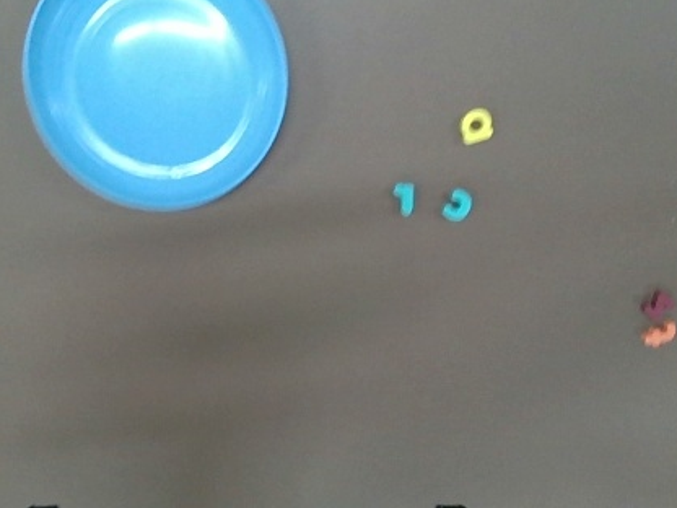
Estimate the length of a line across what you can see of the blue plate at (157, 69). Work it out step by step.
Actual span: about 19.8 cm
Edge pixels: (23, 73), (287, 73)
Apparent span = 287 - 23 = 264 px
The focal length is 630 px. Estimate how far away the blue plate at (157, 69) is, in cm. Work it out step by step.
Distance from the camera = focal length * actual span / apparent span = 630 * 19.8 / 264 = 47.2 cm
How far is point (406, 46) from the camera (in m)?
0.51
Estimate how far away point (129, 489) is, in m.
0.61
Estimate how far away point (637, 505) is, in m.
0.67
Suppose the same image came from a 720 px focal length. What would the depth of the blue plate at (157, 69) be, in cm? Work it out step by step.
Distance from the camera = focal length * actual span / apparent span = 720 * 19.8 / 264 = 54.0 cm
